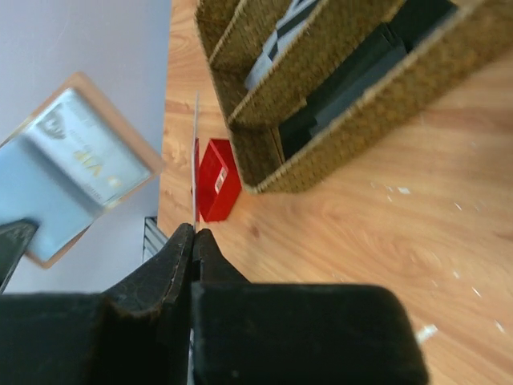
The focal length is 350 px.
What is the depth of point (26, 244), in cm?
29.4
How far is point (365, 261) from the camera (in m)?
0.29
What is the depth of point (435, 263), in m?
0.24
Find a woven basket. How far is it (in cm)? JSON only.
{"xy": [489, 24], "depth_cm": 17.3}
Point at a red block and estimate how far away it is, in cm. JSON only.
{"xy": [216, 196], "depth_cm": 46.6}
